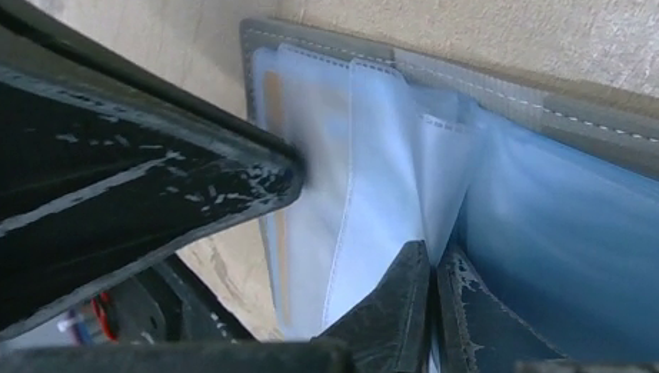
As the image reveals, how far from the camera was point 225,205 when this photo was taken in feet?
0.525

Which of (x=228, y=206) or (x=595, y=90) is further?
(x=228, y=206)

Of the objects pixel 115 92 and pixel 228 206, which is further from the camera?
pixel 228 206

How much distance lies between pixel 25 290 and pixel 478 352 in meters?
0.104

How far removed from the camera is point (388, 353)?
0.263 feet

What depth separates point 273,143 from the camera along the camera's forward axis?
167 mm

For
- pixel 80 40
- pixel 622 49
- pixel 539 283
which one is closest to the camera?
pixel 622 49

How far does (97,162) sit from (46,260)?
2.4cm

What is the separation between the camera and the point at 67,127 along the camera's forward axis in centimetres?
13.5

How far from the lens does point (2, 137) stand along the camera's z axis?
0.131 m

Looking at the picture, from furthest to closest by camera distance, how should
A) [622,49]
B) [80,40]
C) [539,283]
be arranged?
[80,40]
[539,283]
[622,49]

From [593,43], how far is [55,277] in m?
0.122

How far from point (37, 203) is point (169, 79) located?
4.34 inches

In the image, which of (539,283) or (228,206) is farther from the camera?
(228,206)

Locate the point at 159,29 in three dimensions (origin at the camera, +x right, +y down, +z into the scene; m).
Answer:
(-0.059, -0.056, 0.231)

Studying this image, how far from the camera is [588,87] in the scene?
0.355 feet

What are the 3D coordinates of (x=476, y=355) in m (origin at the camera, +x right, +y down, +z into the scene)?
(0.019, 0.021, 0.078)

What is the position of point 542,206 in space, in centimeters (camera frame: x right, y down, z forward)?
(4.2, 0.4, 11.7)

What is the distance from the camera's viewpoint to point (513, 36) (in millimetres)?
117

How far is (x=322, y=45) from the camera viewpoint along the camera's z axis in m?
0.162

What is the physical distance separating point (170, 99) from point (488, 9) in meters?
0.076

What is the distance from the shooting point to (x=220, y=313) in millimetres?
277

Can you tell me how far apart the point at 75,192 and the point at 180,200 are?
23mm
